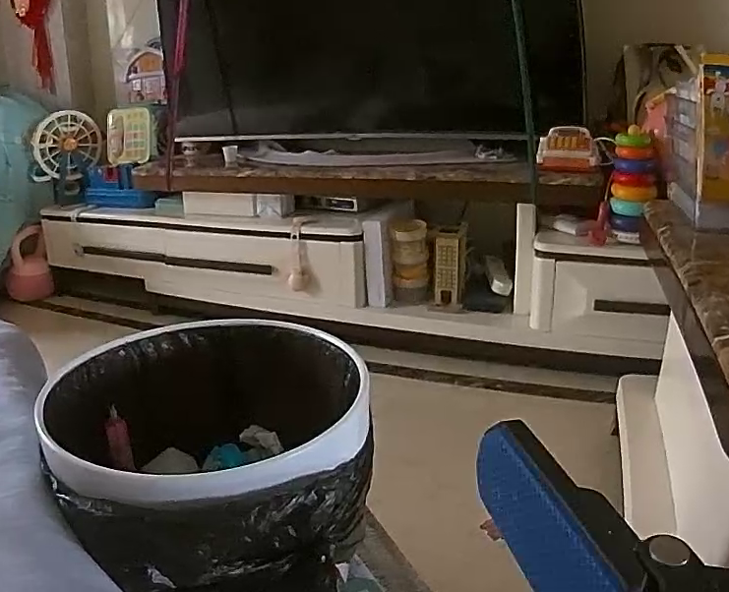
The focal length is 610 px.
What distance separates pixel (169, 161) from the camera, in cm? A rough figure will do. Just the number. 164
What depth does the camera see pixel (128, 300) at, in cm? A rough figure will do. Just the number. 176
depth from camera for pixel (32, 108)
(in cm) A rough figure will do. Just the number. 183
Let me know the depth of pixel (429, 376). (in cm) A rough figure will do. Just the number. 136
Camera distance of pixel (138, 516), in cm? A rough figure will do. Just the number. 25
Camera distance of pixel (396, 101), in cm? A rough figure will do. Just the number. 145
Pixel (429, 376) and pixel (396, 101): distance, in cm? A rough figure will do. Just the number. 66
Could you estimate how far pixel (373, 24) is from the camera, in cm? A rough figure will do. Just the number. 139
